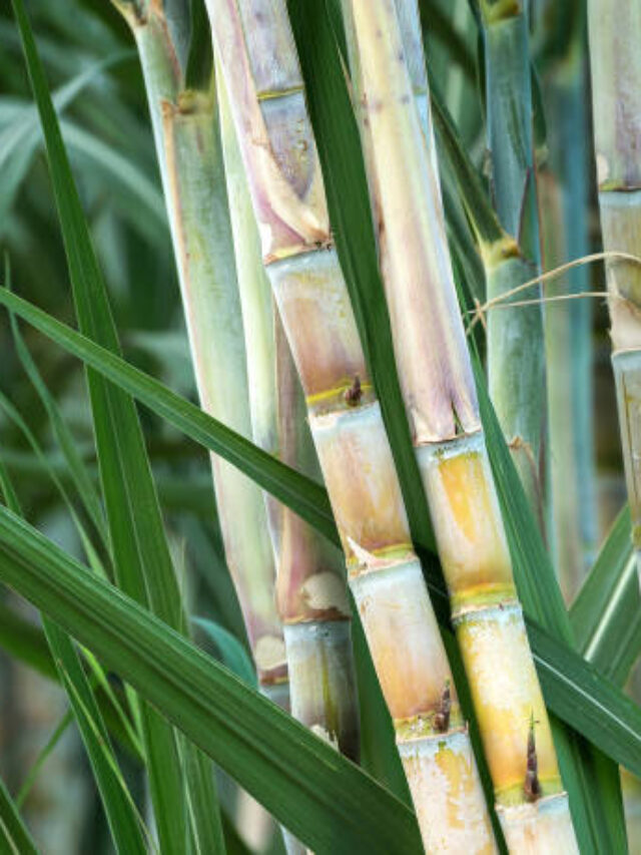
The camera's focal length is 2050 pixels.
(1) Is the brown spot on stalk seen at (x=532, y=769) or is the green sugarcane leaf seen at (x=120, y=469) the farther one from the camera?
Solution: The green sugarcane leaf
